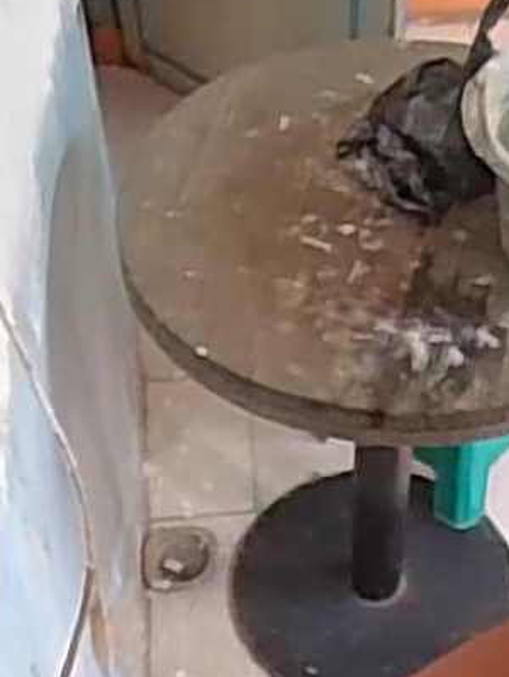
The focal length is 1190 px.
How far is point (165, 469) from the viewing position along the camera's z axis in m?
1.973

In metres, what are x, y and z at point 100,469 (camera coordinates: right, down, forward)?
(-0.210, 0.179, 1.623)

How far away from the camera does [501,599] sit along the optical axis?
1.789 metres

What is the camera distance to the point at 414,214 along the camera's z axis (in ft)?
4.032

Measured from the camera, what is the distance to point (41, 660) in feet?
3.337

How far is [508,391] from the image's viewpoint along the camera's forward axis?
106.2 centimetres

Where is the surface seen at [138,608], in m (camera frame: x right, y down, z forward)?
(-0.178, 0.414, 1.804)

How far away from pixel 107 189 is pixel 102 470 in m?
0.397

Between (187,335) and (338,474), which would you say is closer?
(187,335)

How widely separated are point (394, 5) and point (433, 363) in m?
1.241

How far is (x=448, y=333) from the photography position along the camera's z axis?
1.119 m

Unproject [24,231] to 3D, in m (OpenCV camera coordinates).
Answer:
(-0.214, -0.099, 1.123)

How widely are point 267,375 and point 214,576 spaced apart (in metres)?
0.845

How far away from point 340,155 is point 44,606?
58.4cm

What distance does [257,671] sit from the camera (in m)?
1.708

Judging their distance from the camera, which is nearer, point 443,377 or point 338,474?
point 443,377

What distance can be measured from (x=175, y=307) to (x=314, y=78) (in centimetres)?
40.5

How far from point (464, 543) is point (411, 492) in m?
0.121

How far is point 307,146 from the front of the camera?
134.0cm

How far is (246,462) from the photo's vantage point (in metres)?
1.964
